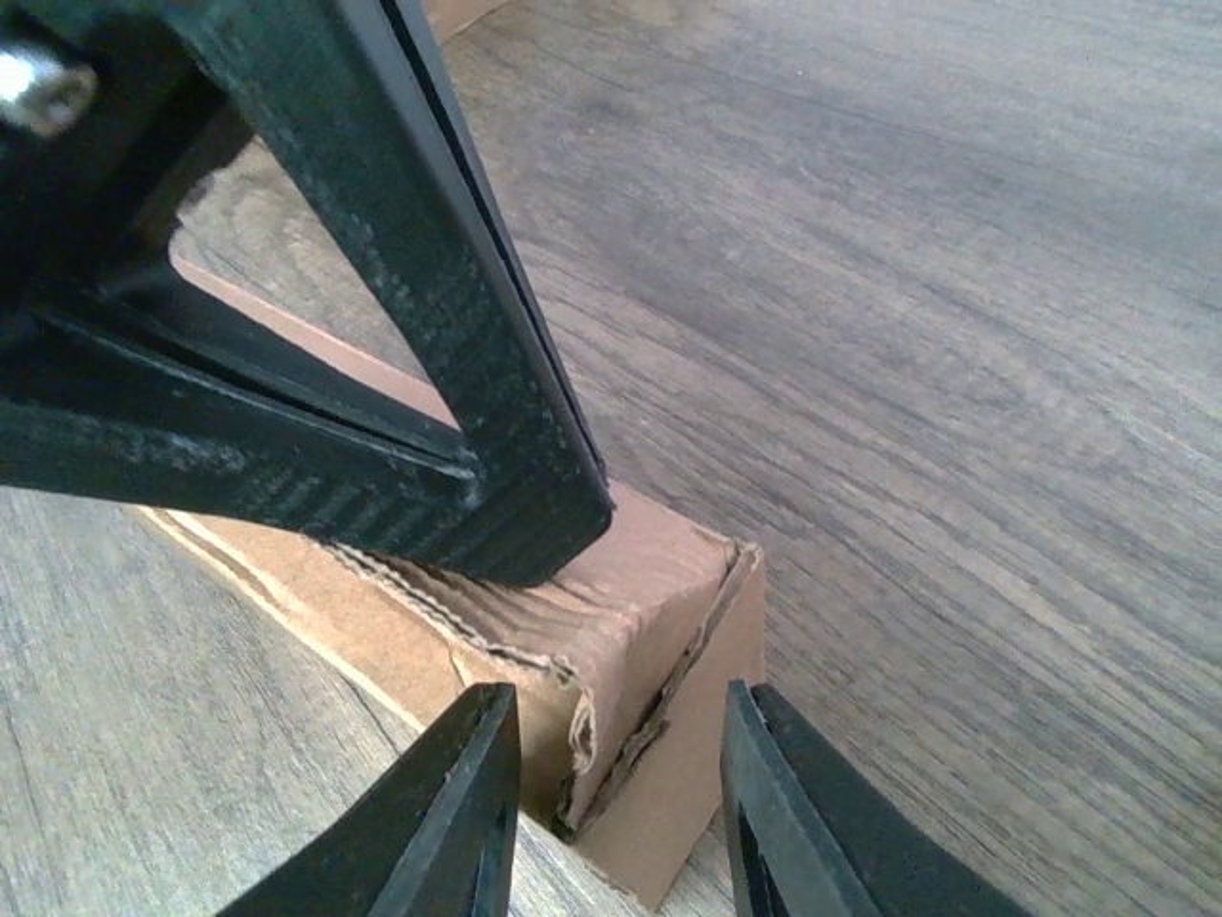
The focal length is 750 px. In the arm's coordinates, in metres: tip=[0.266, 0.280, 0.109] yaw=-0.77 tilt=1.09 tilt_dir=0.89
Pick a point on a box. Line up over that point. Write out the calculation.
Box: pixel (621, 654)
Going straight down, the gripper lands at: (622, 733)
Gap right in the image ~ 0.001 m
Gap up in the image ~ 0.008 m
Image right, in the arm's axes = (cos(yaw), sin(yaw)) = (cos(-0.77), sin(-0.77)) = (0.718, -0.696)
Image up, in the arm's axes = (-sin(yaw), cos(yaw)) = (0.696, 0.718)
Move = gap right * image right + gap up * image up = 0.001 * (0.718, -0.696) + 0.008 * (0.696, 0.718) = (0.006, 0.005) m
New position = tip + move = (0.266, 0.280) + (0.006, 0.005) = (0.272, 0.285) m
Length of the move = sqrt(0.006**2 + 0.005**2) = 0.008 m
Lined up to begin with (within 0.02 m)? 0.008 < 0.02, so yes
